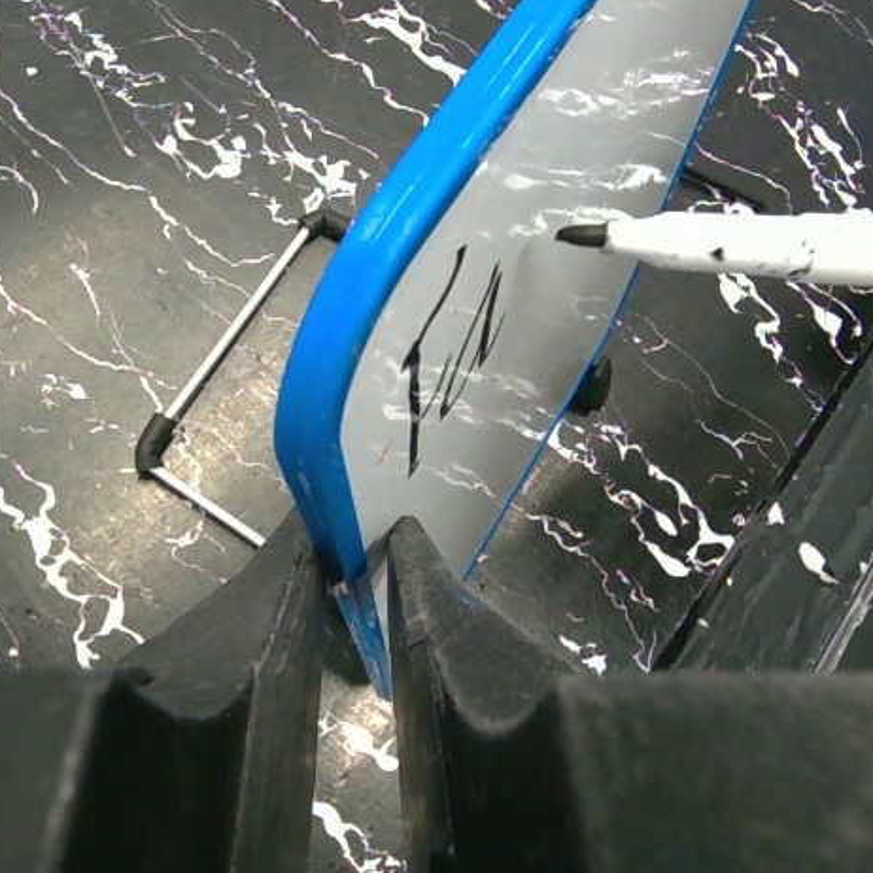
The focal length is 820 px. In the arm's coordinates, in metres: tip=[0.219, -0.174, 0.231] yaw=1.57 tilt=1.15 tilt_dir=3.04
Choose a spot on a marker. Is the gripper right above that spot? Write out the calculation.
Marker: pixel (868, 250)
Going straight down, the gripper lands at: (353, 524)
Gap right in the image ≈ 0.061 m
Gap up in the image ≈ 0.033 m
Image right, in the arm's axes = (cos(yaw), sin(yaw)) = (cos(1.57), sin(1.57)) = (0.001, 1.000)
Image up, in the arm's axes = (-sin(yaw), cos(yaw)) = (-1.000, 0.001)
Move = gap right × image right + gap up × image up = 0.061 × (0.001, 1.000) + 0.033 × (-1.000, 0.001) = (-0.033, 0.061) m
Goal = tip + move = (0.219, -0.174) + (-0.033, 0.061) = (0.186, -0.113) m
Length of the move = √((-0.033)² + 0.061²) = 0.069 m
Lined up (within 0.02 m)? 0.069 ≥ 0.02, so no
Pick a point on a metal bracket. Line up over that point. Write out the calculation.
Metal bracket: pixel (155, 437)
Going straight down, the gripper lands at: (353, 524)
Gap right in the image ≈ -0.042 m
Gap up in the image ≈ 0.068 m
Image right, in the arm's axes = (cos(yaw), sin(yaw)) = (cos(1.57), sin(1.57)) = (0.001, 1.000)
Image up, in the arm's axes = (-sin(yaw), cos(yaw)) = (-1.000, 0.001)
Move = gap right × image right + gap up × image up = -0.042 × (0.001, 1.000) + 0.068 × (-1.000, 0.001) = (-0.068, -0.042) m
Goal = tip + move = (0.219, -0.174) + (-0.068, -0.042) = (0.151, -0.216) m
Length of the move = √((-0.068)² + (-0.042)²) = 0.080 m
Already lined up (within 0.02 m)? 0.080 ≥ 0.02, so no
